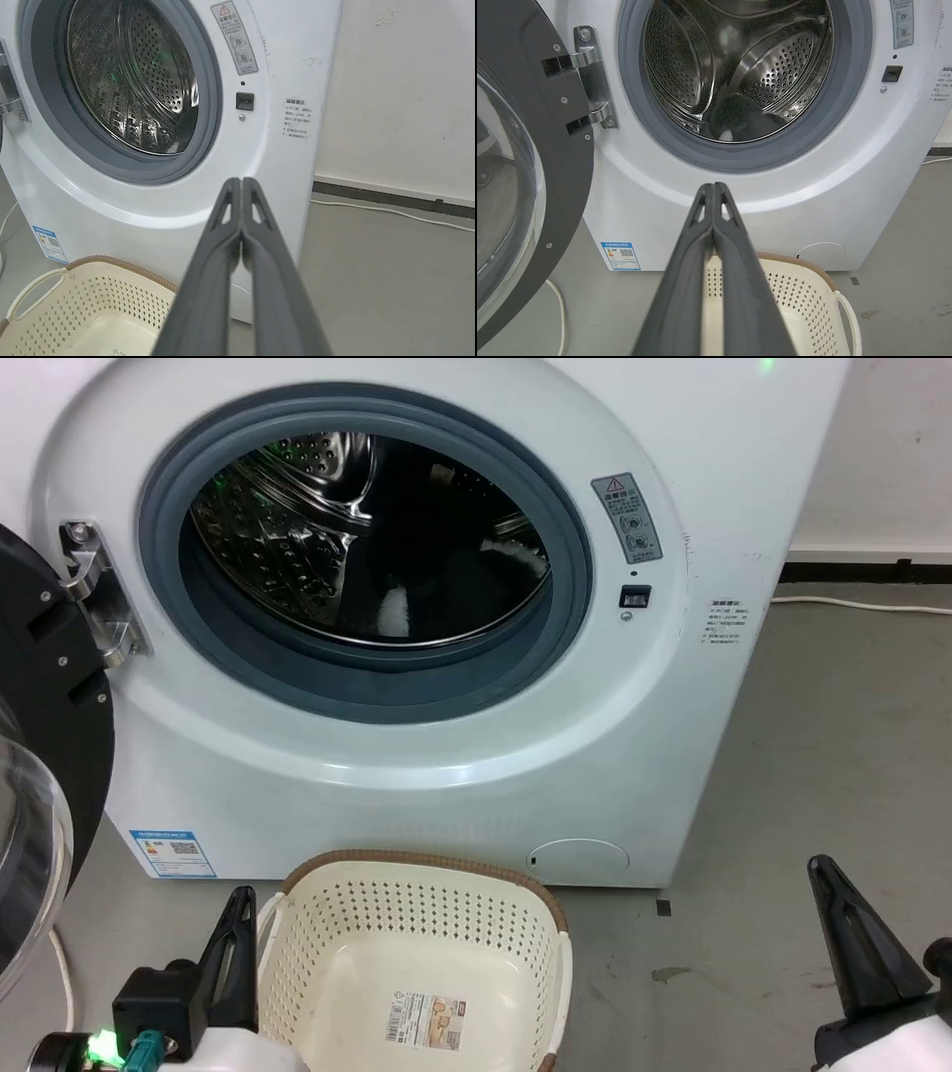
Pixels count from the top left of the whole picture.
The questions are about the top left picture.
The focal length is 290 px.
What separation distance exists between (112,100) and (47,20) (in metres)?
0.15

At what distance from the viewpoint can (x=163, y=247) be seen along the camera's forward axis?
534mm

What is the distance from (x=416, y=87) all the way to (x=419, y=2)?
20.0 cm

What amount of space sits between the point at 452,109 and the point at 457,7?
245 millimetres

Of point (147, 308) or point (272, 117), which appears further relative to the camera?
point (147, 308)

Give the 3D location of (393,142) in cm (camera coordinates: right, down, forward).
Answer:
(45.3, -10.5, 83.0)

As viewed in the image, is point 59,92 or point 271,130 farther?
point 59,92

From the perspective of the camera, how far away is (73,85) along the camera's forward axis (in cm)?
51.9

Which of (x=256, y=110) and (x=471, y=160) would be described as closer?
(x=256, y=110)

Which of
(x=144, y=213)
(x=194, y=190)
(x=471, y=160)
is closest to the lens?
(x=194, y=190)

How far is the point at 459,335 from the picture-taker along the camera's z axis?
0.59 metres

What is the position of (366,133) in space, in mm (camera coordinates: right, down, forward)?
(380, -133, 842)

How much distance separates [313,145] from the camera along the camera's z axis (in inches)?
13.40

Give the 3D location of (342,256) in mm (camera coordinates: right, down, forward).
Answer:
(281, 211, 771)

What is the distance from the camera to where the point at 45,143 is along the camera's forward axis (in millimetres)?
521

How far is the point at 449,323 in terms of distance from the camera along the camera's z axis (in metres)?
0.61

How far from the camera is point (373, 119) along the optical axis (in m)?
0.81

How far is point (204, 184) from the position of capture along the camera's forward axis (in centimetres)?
45.0

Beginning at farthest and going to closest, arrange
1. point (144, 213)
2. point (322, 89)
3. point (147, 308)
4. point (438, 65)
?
point (438, 65), point (147, 308), point (144, 213), point (322, 89)

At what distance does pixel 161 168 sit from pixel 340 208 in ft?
2.19

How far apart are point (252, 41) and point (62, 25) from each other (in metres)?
0.34

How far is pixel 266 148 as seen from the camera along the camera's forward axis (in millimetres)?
360

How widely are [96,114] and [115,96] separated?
61 mm
